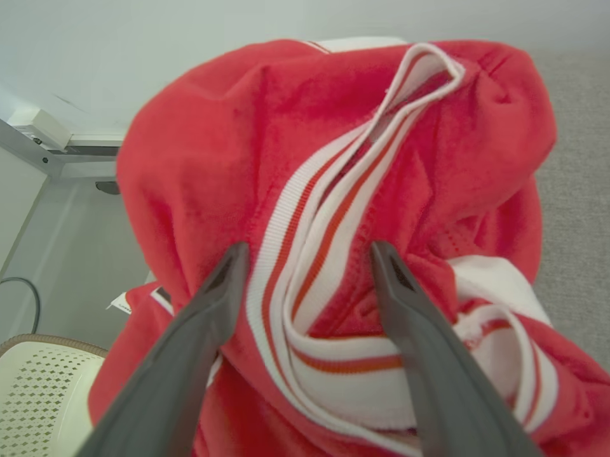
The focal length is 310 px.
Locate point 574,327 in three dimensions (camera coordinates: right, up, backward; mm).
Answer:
(113, -42, -128)

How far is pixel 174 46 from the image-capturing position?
0.39 meters

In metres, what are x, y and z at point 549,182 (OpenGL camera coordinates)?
(0.129, 0.024, -0.162)

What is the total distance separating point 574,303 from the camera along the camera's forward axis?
132mm

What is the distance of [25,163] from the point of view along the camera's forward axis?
66.8cm

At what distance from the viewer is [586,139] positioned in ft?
0.56

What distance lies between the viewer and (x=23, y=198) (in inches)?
26.60

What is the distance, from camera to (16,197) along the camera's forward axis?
26.02 inches

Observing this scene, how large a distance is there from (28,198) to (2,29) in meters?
0.38

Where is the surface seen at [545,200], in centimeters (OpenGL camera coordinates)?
(12.4, 1.5, -15.8)

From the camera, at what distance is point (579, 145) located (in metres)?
0.17

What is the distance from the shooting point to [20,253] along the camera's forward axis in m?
0.67

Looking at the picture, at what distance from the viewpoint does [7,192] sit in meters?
0.64
